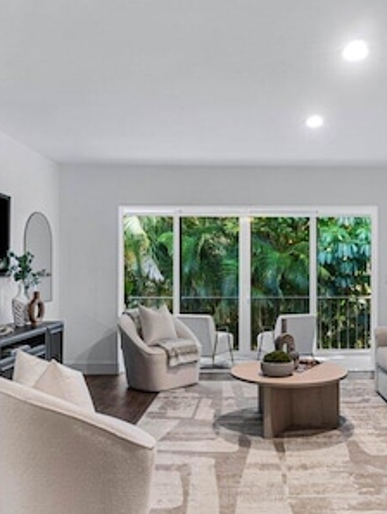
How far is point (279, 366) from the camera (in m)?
4.121
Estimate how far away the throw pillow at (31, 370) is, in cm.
267.2
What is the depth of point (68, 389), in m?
2.668
